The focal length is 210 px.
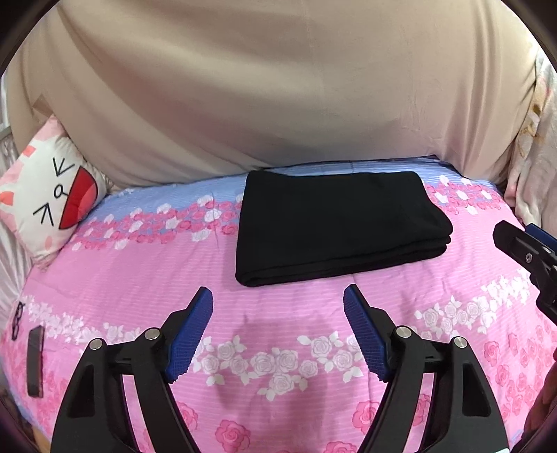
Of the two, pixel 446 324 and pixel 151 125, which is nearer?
pixel 446 324

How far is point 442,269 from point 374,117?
330 millimetres

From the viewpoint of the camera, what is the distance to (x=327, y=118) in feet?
1.27

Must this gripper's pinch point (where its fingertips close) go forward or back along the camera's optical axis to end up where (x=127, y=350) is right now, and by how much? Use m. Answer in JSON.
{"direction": "back", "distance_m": 0.072}

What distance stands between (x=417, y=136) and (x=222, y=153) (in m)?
0.46

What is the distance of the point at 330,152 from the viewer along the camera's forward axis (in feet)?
1.46

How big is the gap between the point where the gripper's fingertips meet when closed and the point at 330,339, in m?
0.12

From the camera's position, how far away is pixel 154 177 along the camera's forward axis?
1.593ft

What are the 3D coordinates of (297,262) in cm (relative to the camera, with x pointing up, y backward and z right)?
(-3.4, -25.4, 2.5)

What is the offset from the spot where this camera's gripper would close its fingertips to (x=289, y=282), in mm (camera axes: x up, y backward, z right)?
(-27, -138, 17)

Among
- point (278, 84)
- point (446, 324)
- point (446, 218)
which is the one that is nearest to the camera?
point (446, 324)

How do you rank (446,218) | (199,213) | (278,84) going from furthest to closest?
1. (199,213)
2. (278,84)
3. (446,218)

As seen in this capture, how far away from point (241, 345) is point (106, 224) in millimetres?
475

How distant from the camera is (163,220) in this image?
1.315 feet

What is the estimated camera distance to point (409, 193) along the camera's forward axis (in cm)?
30.0

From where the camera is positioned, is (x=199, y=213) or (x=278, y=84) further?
(x=199, y=213)

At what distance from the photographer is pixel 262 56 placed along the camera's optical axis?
28.5cm

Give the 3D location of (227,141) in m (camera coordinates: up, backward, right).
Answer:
(0.199, -0.421, -0.106)

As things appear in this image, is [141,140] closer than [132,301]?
No

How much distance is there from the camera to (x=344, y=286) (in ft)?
0.82

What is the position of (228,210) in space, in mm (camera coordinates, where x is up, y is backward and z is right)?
(44, -392, -89)

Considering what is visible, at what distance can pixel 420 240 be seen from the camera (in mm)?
243

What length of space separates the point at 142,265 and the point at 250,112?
347mm

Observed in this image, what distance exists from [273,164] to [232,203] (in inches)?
5.71

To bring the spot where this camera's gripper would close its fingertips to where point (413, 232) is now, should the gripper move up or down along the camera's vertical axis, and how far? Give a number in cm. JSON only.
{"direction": "up", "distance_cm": 3.6}

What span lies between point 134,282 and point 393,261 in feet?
1.29

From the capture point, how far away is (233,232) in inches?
13.71
